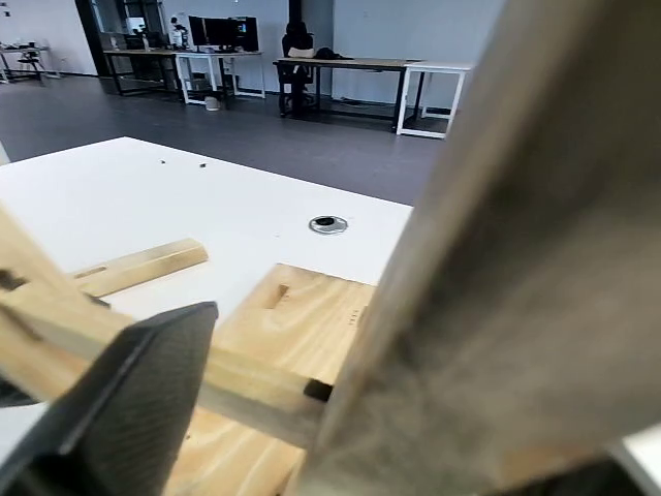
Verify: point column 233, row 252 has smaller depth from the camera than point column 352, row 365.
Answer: no
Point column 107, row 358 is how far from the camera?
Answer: around 6.1 centimeters
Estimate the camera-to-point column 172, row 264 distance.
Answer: around 32.9 centimeters
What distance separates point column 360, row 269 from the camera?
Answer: around 33.4 centimeters
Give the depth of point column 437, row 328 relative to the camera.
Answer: around 6.0 centimeters
